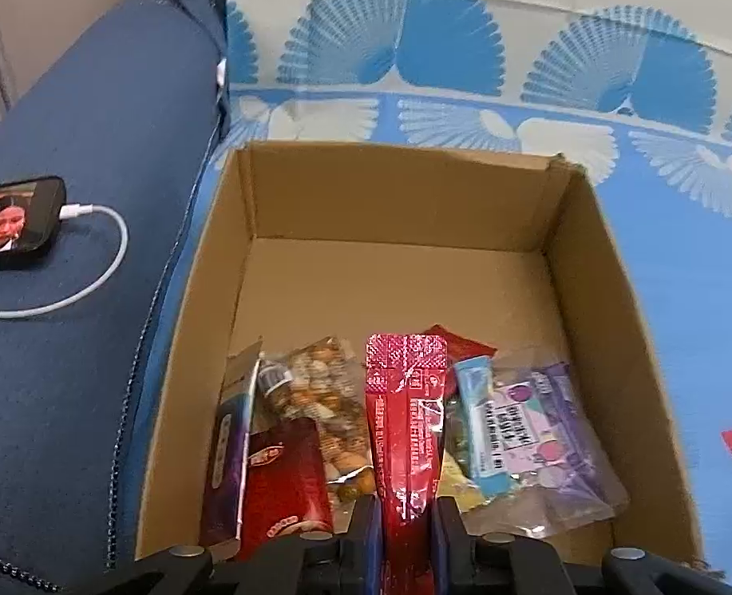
how about the spot at (9,548), is it farther than 190 millimetres from the camera
Reply YES or NO. Answer: YES
Find the distance between the spot at (9,548) and the spot at (392,153). No need to be exact. Write numbers in words. Answer: three hundred seventy-seven millimetres
Identify whichever of the spot at (599,93) and the spot at (514,483) lies farther from the camera. Answer: the spot at (599,93)
How much farther away does the spot at (392,153) sit than the spot at (42,187)? No need to be exact. Write numbers in words. Answer: one hundred one millimetres
